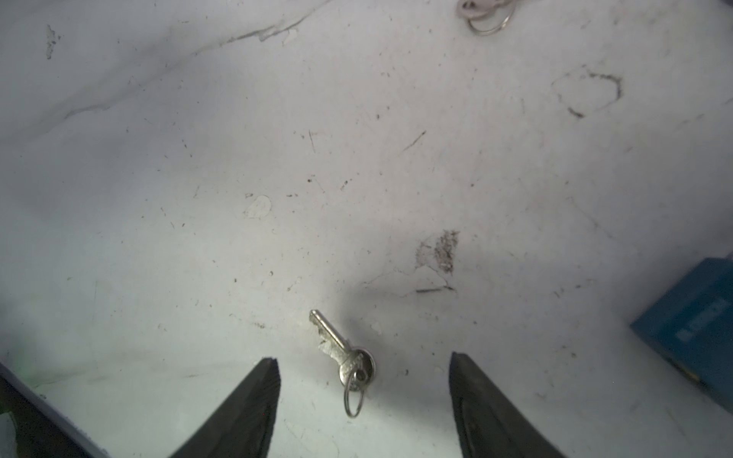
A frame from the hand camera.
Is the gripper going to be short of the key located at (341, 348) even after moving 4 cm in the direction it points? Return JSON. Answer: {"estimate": false}
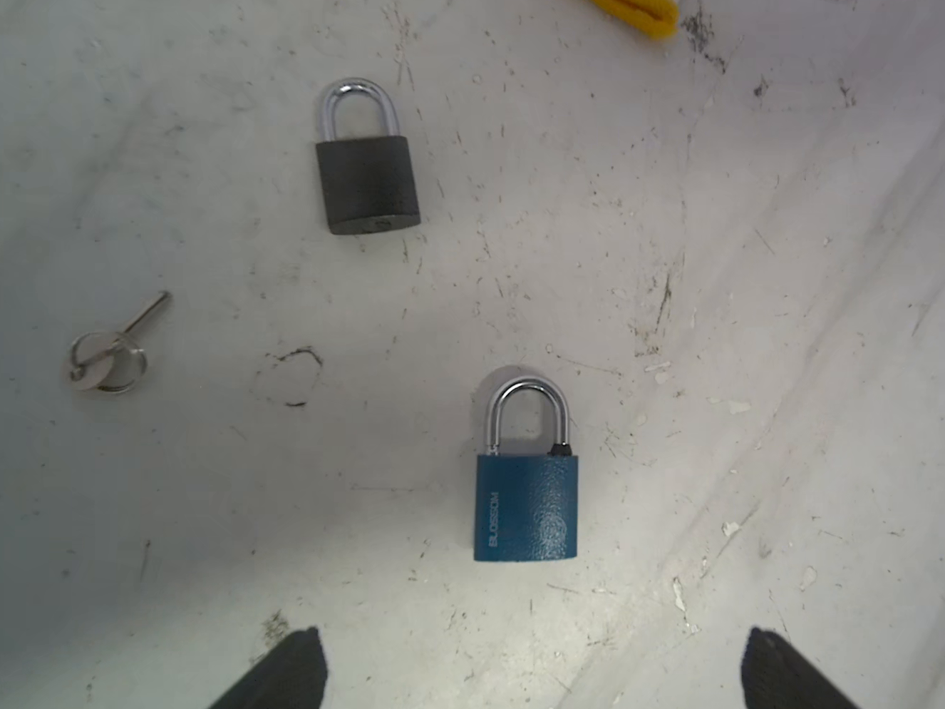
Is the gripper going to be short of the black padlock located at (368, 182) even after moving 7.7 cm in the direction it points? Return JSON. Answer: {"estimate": true}
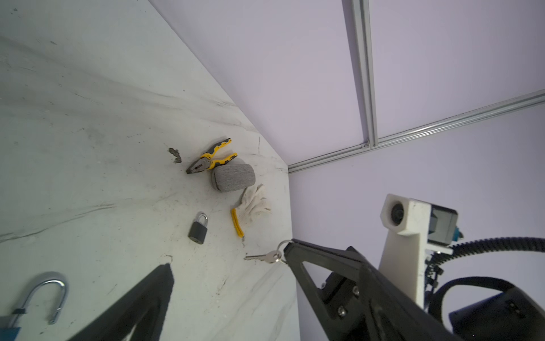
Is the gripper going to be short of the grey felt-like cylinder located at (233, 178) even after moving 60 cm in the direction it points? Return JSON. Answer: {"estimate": false}
